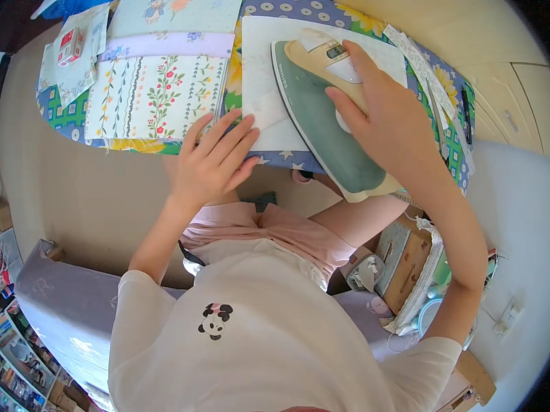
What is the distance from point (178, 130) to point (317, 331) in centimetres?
30.4

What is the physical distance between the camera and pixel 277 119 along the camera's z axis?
263mm

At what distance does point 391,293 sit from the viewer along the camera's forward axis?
0.773 m

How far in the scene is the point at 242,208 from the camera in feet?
1.754

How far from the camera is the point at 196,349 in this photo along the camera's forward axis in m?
0.178

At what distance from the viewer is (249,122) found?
0.248 m

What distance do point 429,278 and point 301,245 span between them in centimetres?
51.4

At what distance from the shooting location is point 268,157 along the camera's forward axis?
10.86 inches

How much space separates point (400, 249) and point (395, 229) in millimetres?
90

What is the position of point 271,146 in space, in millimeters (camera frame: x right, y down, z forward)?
(-4, -79, 270)

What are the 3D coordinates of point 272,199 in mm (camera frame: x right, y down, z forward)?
(-8, -24, 743)

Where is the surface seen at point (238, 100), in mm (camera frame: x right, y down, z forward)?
(-45, -136, 246)

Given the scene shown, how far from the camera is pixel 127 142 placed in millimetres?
227

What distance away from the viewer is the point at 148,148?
239mm

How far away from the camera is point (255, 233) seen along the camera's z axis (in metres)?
0.474
